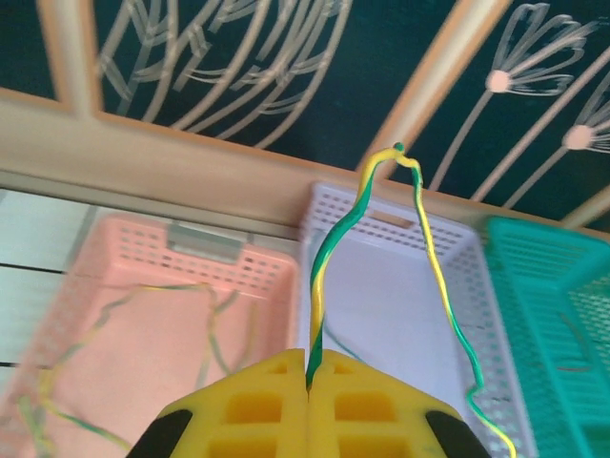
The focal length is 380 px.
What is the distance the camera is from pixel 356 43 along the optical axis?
0.358 metres

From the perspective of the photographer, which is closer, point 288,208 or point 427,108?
point 427,108

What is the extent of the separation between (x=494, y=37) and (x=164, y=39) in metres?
0.313

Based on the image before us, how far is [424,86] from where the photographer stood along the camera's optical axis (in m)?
0.395

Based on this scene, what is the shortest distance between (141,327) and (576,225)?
0.643 meters

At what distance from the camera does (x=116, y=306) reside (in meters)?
0.401

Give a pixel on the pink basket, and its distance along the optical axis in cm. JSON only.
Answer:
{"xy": [125, 259], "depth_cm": 42.0}

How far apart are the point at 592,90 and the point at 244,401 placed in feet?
1.631

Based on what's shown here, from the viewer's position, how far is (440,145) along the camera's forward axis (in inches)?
18.08

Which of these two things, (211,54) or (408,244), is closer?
(211,54)

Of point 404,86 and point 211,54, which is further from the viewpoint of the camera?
point 404,86

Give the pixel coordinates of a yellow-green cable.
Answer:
(329,248)

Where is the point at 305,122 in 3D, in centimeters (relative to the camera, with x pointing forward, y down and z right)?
(42.9, -12.3, 0.3)

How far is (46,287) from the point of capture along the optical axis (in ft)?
1.291

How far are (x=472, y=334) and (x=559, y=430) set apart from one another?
134mm

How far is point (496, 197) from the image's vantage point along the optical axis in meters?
0.536

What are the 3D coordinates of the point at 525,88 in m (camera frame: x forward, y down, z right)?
(0.399, -0.152, 0.238)

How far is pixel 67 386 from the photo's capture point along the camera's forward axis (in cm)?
34.5

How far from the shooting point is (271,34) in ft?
1.150
